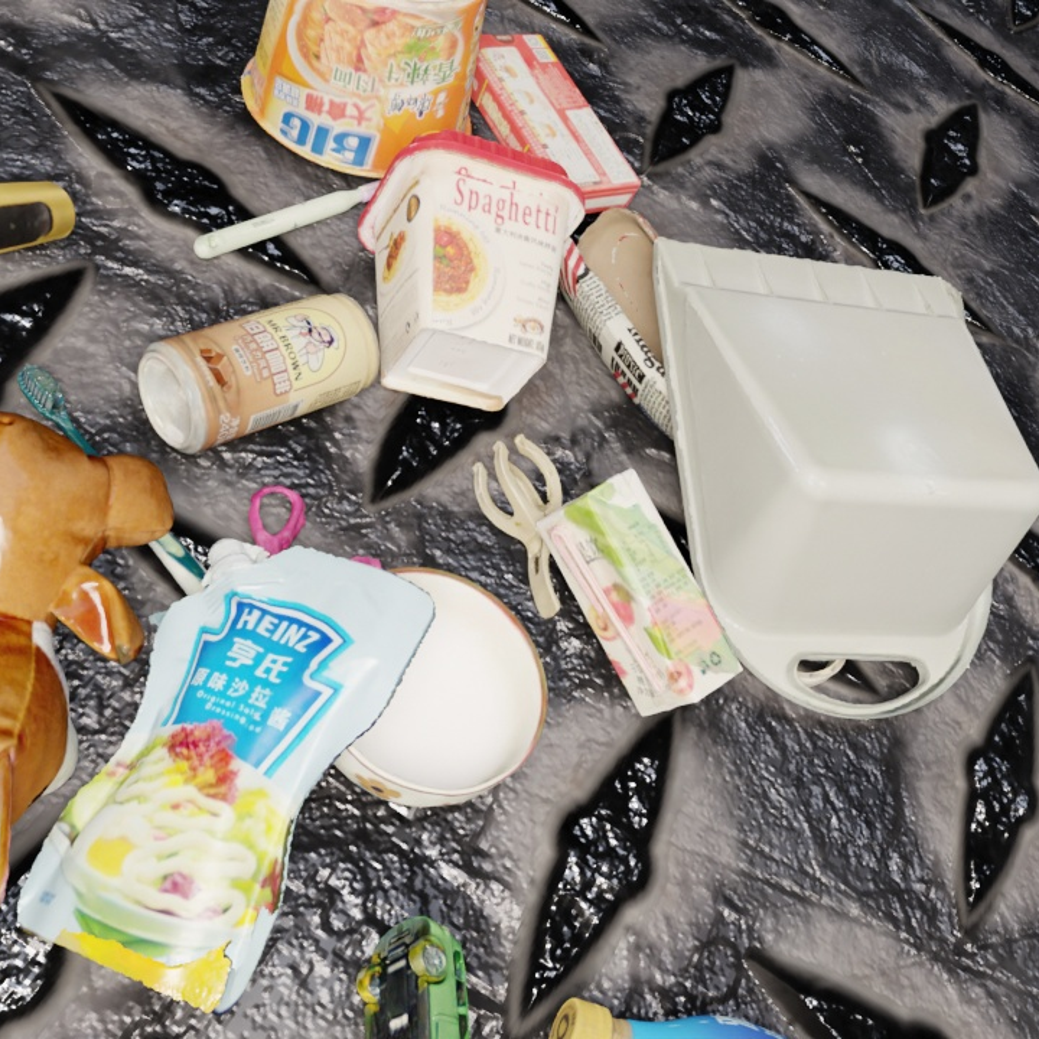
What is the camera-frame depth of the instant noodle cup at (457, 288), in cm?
76.2
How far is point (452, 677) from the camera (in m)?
0.59
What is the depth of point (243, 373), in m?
0.66
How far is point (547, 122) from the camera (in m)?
0.92
